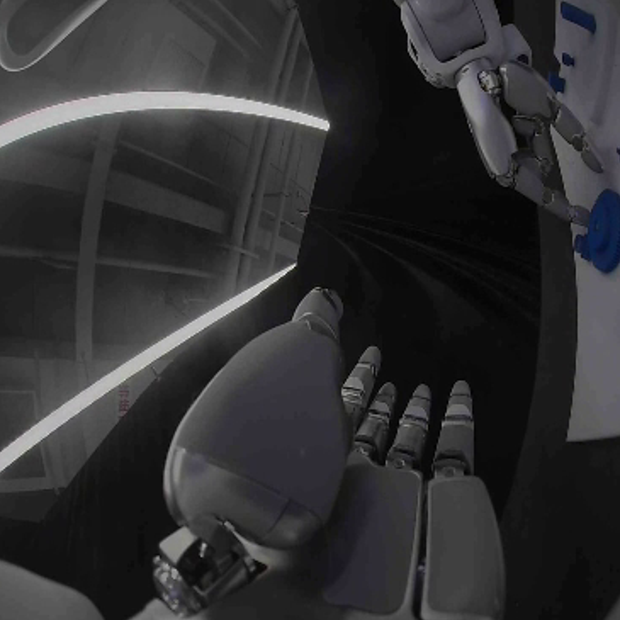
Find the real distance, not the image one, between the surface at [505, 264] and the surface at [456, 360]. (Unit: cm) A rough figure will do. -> I get 43 centimetres.
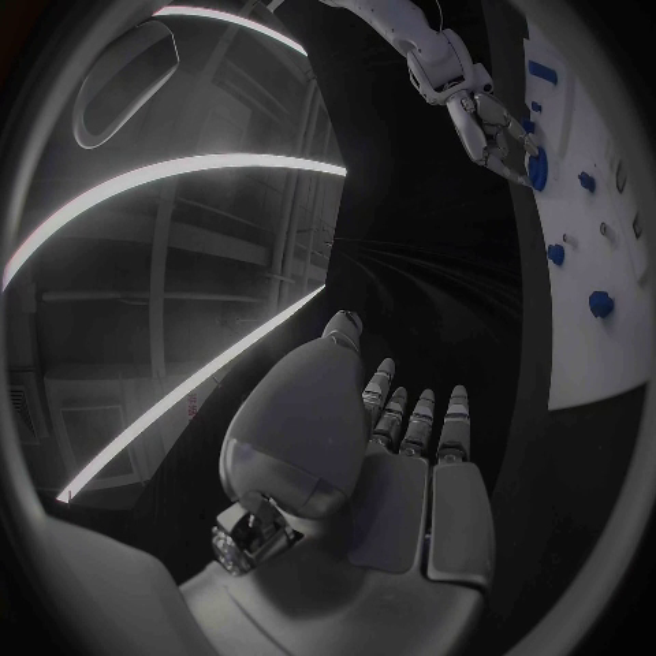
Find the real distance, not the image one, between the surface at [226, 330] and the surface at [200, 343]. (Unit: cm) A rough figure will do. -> I get 39 centimetres.
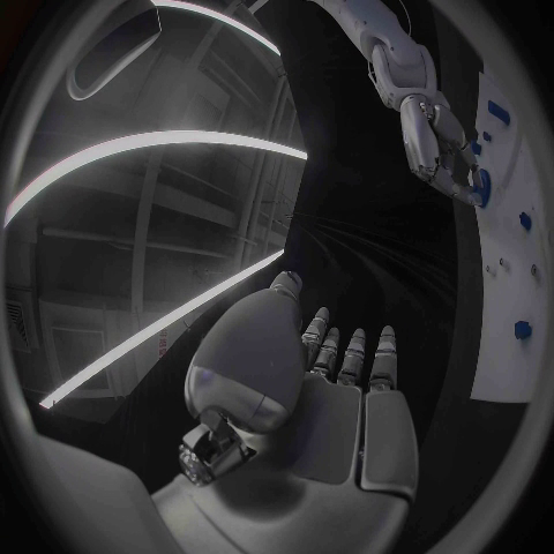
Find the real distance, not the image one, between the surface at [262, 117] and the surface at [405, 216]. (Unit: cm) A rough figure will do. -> I get 279 centimetres.
